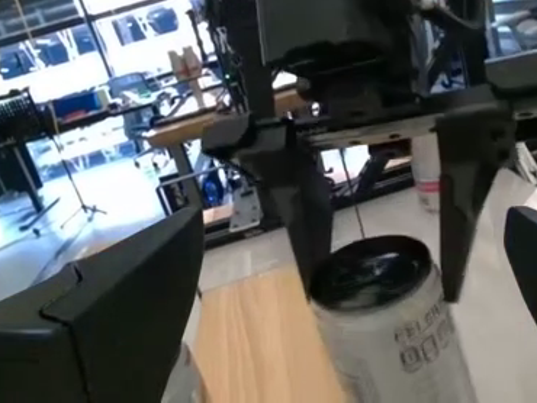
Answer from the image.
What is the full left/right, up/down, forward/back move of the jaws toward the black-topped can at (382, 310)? right 0.017 m / down 0.067 m / forward 0.054 m
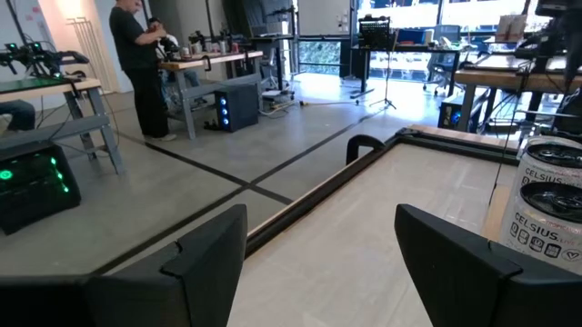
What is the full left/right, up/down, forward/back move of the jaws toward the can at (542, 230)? right 0.162 m / down 0.056 m / forward 0.079 m
